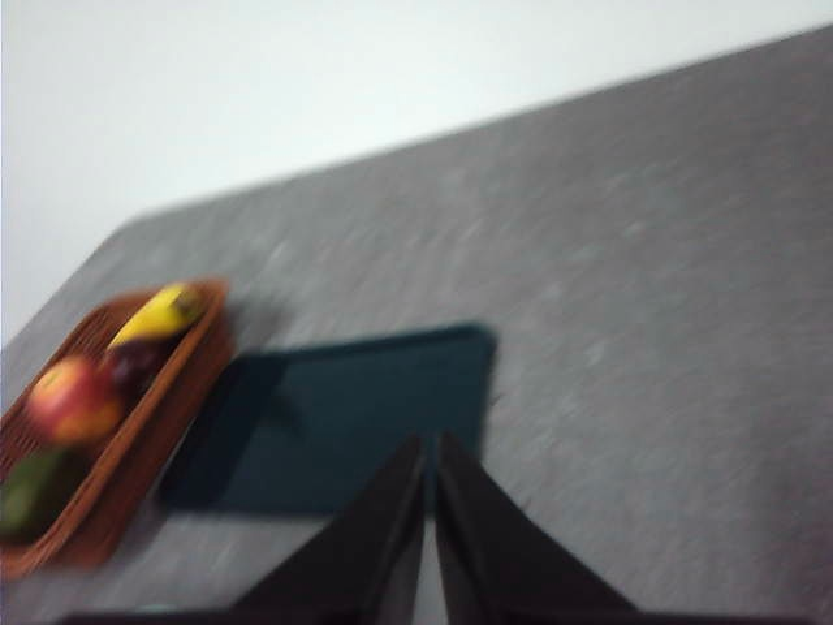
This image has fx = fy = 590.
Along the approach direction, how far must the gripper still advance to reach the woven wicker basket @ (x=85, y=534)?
Roughly 9.0 inches.
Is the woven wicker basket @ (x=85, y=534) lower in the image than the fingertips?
Yes.
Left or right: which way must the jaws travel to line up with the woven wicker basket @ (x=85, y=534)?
The woven wicker basket @ (x=85, y=534)? left.
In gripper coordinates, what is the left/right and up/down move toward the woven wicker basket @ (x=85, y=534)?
You'd move 9.6 inches to the left and 8.9 inches down.
